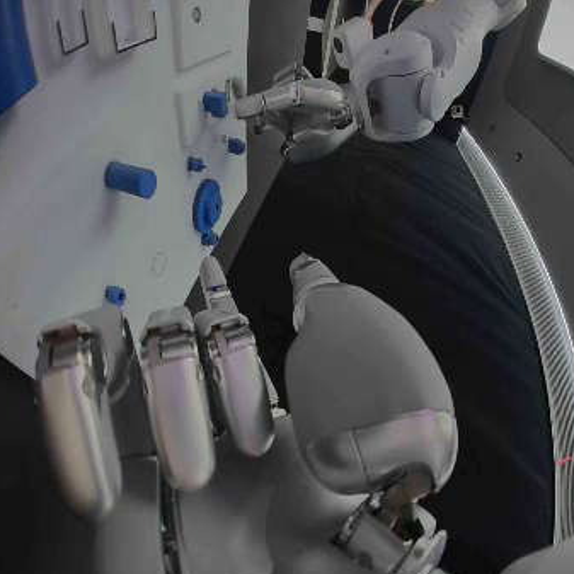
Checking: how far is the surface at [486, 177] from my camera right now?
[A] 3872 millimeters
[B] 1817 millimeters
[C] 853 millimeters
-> B
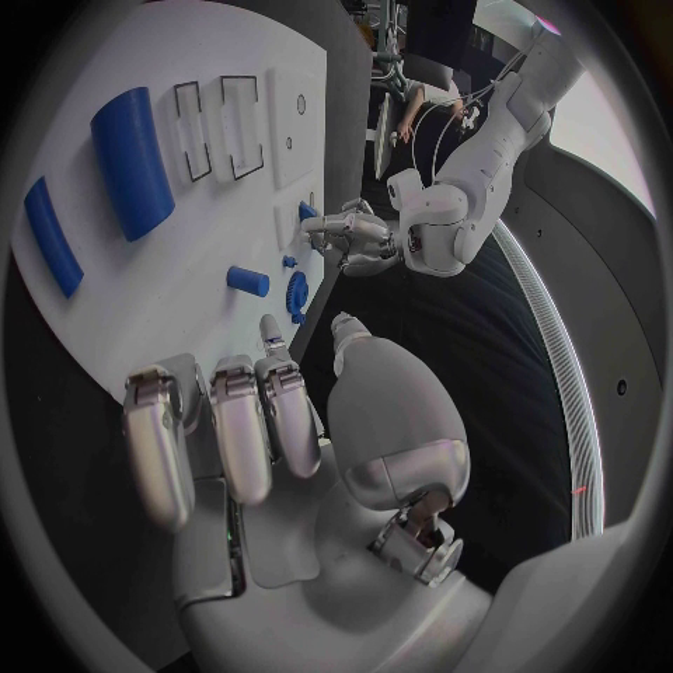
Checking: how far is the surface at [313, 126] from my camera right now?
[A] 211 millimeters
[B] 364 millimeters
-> A
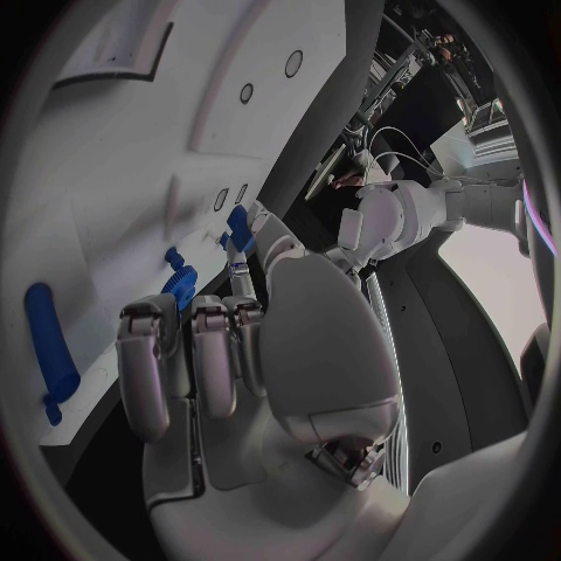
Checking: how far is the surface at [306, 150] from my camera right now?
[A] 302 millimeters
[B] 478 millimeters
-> A
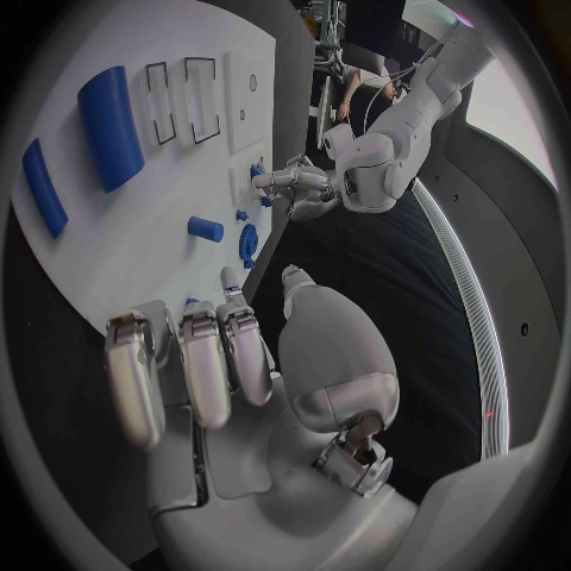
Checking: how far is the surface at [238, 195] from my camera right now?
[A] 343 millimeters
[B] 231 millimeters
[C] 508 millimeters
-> B
